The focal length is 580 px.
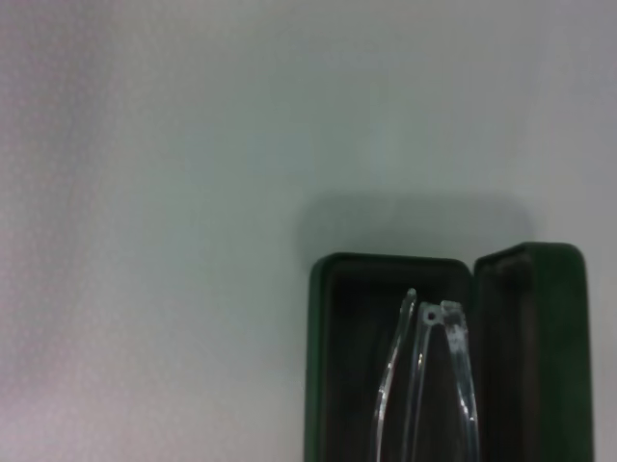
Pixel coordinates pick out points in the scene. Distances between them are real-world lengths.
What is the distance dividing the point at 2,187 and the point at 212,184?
0.248 feet

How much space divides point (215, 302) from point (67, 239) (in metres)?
0.06

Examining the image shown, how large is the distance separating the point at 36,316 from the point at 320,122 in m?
0.14

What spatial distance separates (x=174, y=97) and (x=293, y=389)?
0.13 meters

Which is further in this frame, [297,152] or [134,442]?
[297,152]

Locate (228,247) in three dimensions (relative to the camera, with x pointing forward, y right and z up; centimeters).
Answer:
(23.3, -3.5, -0.6)

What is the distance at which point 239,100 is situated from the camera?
24.6 cm

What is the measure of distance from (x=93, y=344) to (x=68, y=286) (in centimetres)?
2.3

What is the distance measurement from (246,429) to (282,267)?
0.06m

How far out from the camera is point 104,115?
226 mm

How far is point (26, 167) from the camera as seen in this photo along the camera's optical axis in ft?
0.71

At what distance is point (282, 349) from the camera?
9.14 inches

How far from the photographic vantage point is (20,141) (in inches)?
8.62

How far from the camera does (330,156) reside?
0.26 meters

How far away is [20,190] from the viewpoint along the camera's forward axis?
0.22 meters

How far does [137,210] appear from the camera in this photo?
0.22m

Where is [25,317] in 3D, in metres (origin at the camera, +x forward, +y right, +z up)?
(0.206, -0.101, -0.030)

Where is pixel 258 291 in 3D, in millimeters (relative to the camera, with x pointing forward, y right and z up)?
(234, -23, -24)

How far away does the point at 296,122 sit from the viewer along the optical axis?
25.3 centimetres
